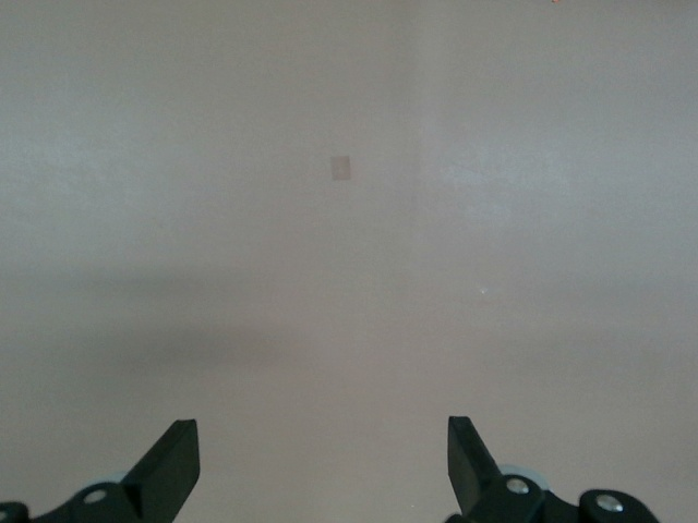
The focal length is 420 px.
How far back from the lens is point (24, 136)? 0.508 m
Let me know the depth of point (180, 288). 0.540 m
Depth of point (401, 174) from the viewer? 0.534 m
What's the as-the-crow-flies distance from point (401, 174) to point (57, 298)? 0.465 m
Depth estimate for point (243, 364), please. 0.556 m
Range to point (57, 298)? 0.533 m
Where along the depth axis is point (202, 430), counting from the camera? 0.564 m
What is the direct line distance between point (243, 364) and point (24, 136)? 0.386 m
